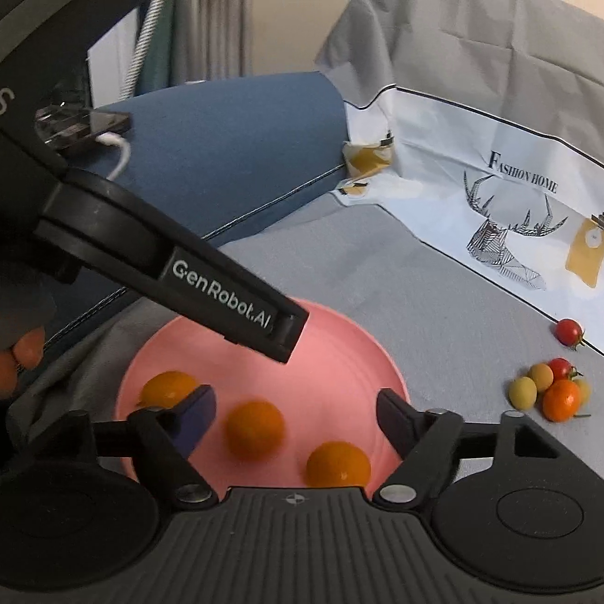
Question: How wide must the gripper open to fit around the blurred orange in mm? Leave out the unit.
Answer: 41

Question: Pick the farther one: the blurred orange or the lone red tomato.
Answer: lone red tomato

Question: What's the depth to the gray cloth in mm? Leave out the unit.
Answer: 344

